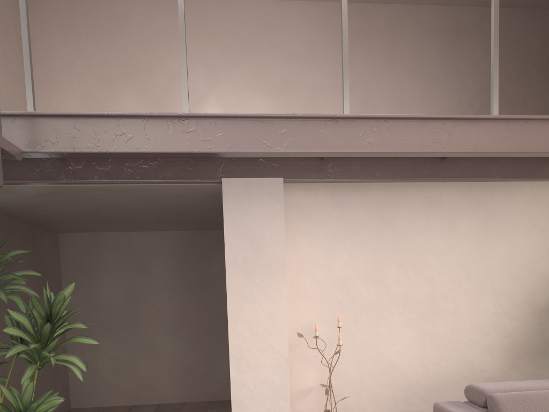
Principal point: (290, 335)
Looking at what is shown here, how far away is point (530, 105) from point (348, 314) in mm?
3765

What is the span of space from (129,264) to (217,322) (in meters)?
1.21

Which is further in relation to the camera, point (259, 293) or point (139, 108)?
point (139, 108)

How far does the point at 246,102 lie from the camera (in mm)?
5037

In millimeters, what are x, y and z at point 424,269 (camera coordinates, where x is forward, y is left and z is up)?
(3527, -968, 485)

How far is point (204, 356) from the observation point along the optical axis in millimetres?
5802

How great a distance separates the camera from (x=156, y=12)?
4.87m

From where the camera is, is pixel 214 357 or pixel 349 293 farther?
pixel 214 357

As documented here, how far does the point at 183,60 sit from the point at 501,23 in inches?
172

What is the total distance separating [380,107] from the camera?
519 centimetres

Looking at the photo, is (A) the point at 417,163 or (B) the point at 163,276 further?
(B) the point at 163,276

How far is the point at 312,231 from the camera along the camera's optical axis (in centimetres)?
342

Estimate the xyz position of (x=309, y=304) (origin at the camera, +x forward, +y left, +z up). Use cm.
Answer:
(346, -13, 22)

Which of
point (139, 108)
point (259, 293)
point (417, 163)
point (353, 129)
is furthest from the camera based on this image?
point (139, 108)

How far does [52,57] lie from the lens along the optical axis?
4.80 m

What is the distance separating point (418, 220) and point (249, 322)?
1.43 m

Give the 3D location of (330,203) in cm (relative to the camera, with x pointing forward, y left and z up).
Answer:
(341, -28, 93)

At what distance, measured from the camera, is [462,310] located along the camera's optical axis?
11.8 feet

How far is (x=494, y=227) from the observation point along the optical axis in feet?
11.7

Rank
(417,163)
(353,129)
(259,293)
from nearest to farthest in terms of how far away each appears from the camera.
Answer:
(353,129), (259,293), (417,163)

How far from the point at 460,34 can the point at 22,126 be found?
15.5ft

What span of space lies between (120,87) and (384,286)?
3493mm

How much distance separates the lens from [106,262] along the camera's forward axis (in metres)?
5.59
